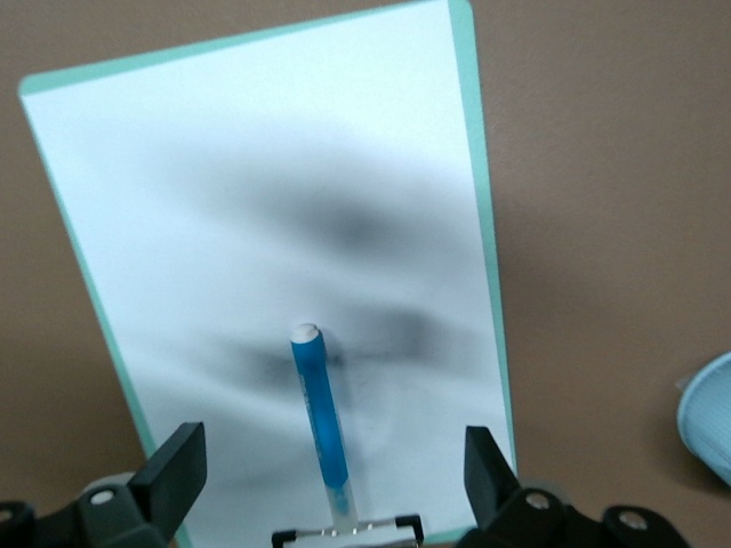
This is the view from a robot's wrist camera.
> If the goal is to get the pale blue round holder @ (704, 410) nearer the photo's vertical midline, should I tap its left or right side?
right
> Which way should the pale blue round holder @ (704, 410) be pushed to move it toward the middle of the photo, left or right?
left
